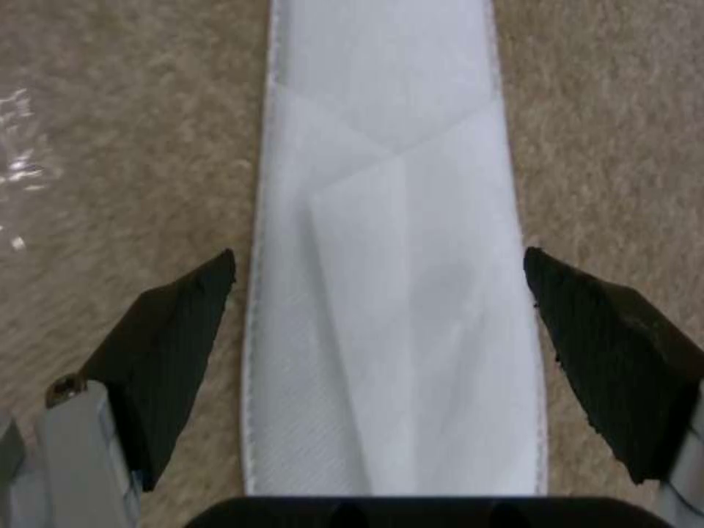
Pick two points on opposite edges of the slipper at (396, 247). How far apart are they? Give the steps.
Actual size ≈ 10.7 cm
Edge pixels: (253, 247), (523, 247)
Size in the image = 523 - 253 = 270 px
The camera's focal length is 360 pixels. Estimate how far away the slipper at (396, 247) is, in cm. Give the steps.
Depth = focal length * actual size / size in the image = 360 * 10.7 / 270 = 14.3 cm
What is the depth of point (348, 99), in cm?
13.4
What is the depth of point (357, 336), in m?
0.128
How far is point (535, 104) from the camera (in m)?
0.160
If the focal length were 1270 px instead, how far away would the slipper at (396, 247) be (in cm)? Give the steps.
Depth = focal length * actual size / size in the image = 1270 * 10.7 / 270 = 50.3 cm
